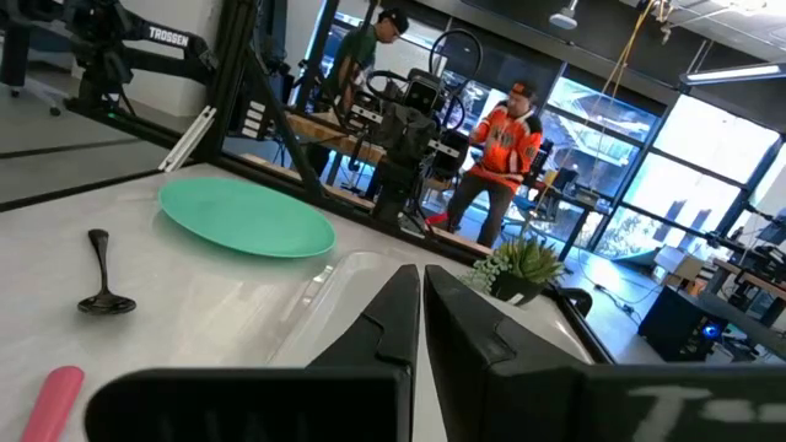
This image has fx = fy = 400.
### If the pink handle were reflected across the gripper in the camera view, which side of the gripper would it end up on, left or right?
right

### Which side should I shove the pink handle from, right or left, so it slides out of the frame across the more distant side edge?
left

